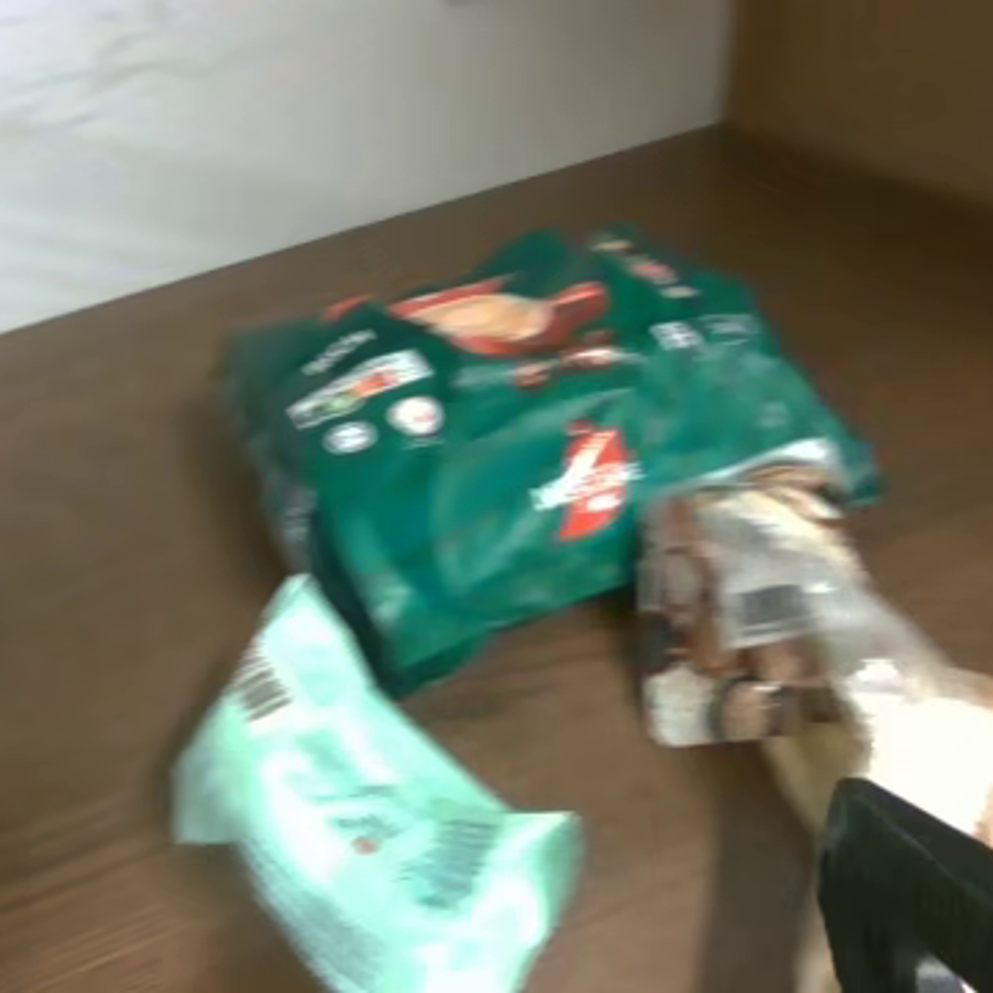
<question>Sweeping the brown-and-beige packet at pixel (757, 597) farther from the mint packet at pixel (370, 812): fingers go on which side of the brown-and-beige packet at pixel (757, 597), right or left, in the camera view?</question>
<answer>left</answer>
<question>Passing an item from the spot of the brown-and-beige packet at pixel (757, 597) to the spot of the mint packet at pixel (370, 812), which image direction does it move: right or left?</question>
<answer>left</answer>
<question>If the picture were flipped upside down, would the brown-and-beige packet at pixel (757, 597) be below the mint packet at pixel (370, 812)?</question>
<answer>yes</answer>
<question>If you swept your eyes up from the bottom edge of the picture, which of the brown-and-beige packet at pixel (757, 597) or the mint packet at pixel (370, 812) would you come to first?</question>
<answer>the mint packet</answer>
